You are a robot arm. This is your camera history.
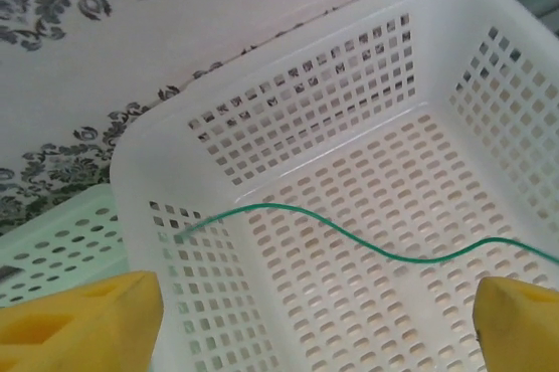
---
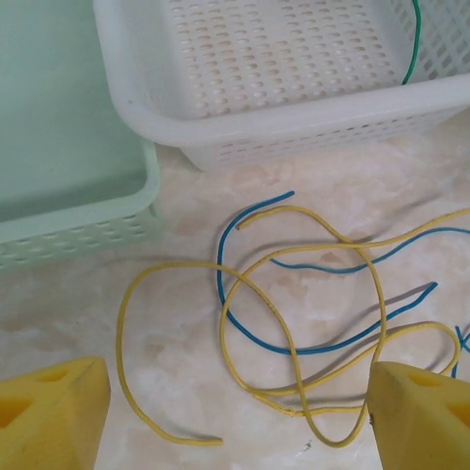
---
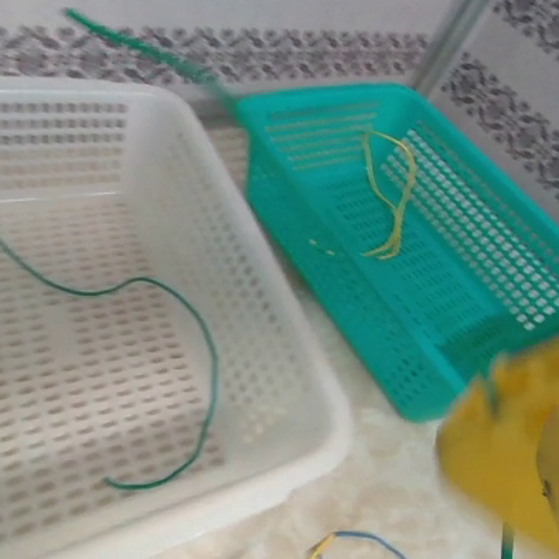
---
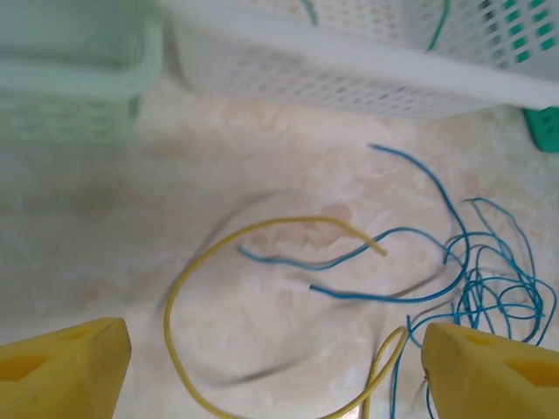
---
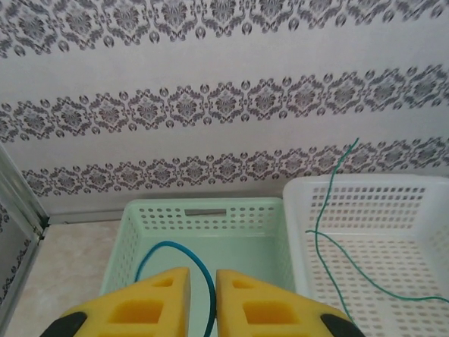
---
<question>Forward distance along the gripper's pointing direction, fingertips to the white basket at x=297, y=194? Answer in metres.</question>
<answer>0.327 meters</answer>
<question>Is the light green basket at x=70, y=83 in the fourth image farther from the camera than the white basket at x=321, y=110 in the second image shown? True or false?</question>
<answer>False</answer>
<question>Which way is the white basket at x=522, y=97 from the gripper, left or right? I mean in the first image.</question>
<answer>Right</answer>
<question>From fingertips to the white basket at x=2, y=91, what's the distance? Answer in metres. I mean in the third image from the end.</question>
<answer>0.408 meters</answer>
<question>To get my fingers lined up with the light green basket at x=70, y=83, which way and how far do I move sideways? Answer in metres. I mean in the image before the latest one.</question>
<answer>0.065 meters to the left</answer>
